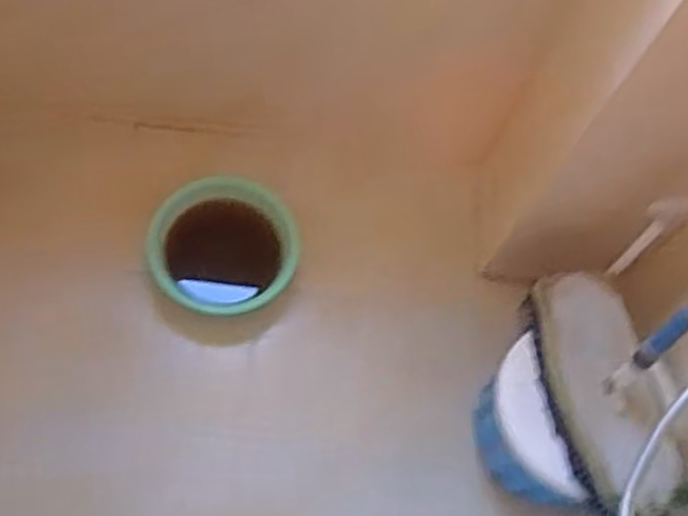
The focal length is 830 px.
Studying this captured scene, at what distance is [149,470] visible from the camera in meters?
1.445

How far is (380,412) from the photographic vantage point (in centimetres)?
155.1

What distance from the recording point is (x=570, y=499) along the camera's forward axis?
1.300m

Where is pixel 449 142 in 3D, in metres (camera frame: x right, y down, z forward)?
(0.210, -0.234, 1.712)

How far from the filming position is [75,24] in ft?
4.995

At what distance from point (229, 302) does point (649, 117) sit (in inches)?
29.88

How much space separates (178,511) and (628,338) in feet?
2.625

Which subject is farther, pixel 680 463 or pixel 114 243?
pixel 114 243

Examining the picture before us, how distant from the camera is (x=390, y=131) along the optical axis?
1703 mm

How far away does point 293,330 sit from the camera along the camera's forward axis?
1.571 metres

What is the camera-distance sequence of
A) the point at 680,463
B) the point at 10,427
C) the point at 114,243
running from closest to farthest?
the point at 680,463 → the point at 10,427 → the point at 114,243

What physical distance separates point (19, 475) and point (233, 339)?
450 mm

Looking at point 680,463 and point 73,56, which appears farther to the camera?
point 73,56

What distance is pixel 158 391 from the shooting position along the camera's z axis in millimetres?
1492

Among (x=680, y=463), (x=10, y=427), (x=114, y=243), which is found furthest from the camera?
(x=114, y=243)

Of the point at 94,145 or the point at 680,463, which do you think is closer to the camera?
the point at 680,463

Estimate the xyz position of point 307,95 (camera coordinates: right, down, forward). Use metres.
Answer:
(-0.075, -0.320, 1.631)

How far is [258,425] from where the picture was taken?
150.0 cm

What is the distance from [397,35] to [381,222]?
45.6cm

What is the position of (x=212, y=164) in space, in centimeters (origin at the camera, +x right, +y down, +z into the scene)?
(-26.9, -18.9, 165.6)

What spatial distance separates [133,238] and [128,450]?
1.329 ft

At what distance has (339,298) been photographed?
1608mm

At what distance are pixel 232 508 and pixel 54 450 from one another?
13.19 inches
